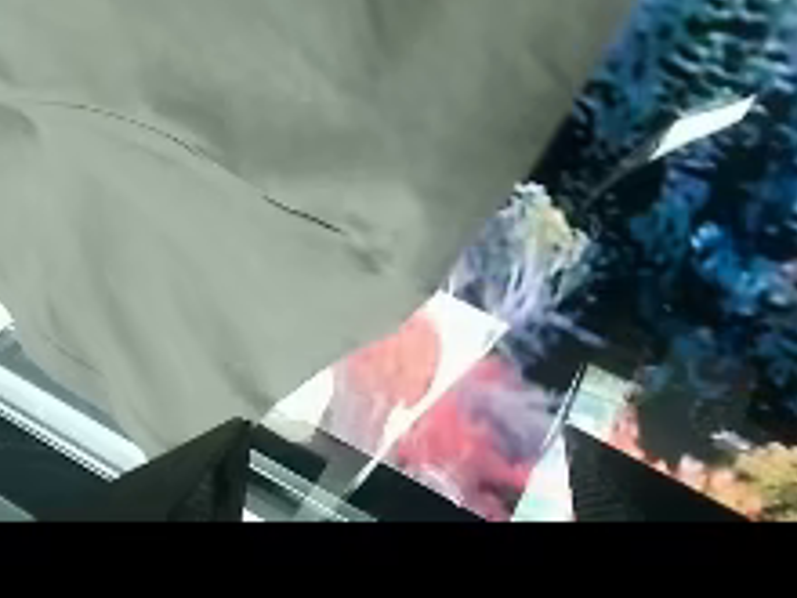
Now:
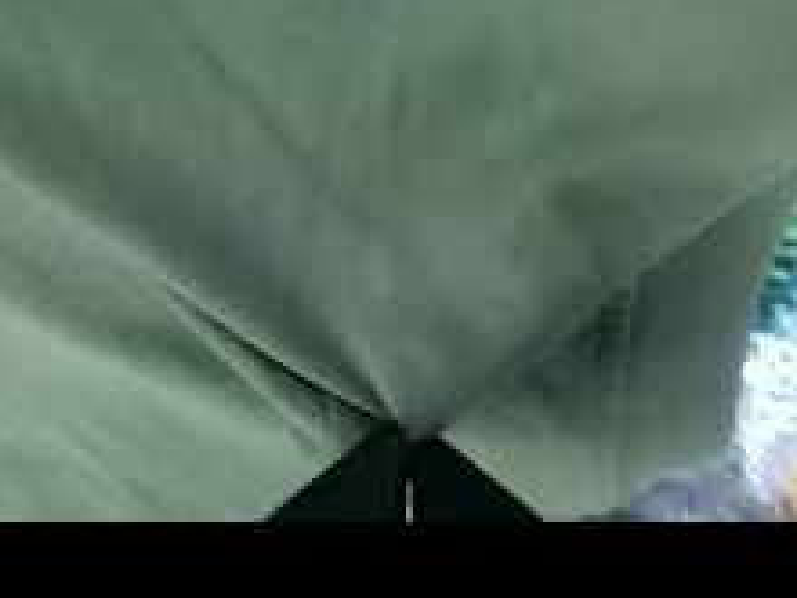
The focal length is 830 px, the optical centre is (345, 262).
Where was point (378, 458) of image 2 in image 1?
on the gripper
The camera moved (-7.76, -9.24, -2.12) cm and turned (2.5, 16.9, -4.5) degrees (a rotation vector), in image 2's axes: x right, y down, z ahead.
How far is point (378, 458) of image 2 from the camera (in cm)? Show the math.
In image 1: it moves with the camera, so can't triangulate
Depth ~ 13.1 cm
